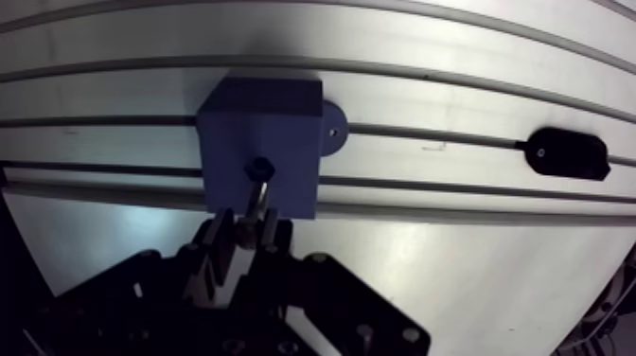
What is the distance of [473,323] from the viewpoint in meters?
0.414

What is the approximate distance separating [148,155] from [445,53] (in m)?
0.260

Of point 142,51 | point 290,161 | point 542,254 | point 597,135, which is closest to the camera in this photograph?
point 290,161

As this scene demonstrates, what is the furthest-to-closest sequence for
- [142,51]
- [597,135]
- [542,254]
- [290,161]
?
[542,254] > [597,135] > [142,51] > [290,161]

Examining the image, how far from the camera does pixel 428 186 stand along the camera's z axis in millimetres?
316

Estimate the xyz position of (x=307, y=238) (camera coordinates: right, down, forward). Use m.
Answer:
(-0.007, 0.047, 0.335)

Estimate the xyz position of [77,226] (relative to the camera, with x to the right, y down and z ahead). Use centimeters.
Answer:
(-25.8, 4.2, 33.2)

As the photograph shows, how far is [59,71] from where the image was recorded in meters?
0.254

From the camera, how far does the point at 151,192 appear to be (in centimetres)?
32.0

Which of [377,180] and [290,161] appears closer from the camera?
[290,161]

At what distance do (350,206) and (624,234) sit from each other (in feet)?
1.190

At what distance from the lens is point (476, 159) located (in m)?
0.295

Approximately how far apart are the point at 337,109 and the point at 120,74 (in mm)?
178

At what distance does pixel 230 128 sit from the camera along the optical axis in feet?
0.682

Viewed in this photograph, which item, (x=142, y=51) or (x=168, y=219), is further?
(x=168, y=219)

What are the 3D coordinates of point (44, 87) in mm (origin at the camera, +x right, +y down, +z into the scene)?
(-247, -92, 255)

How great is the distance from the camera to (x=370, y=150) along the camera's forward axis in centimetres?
29.3

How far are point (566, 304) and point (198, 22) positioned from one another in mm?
552

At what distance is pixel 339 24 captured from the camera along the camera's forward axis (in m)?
0.236

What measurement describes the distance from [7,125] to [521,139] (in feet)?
1.670

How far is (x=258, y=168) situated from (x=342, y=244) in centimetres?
14.5

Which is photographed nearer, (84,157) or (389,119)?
(389,119)

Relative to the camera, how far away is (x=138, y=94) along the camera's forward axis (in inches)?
10.42
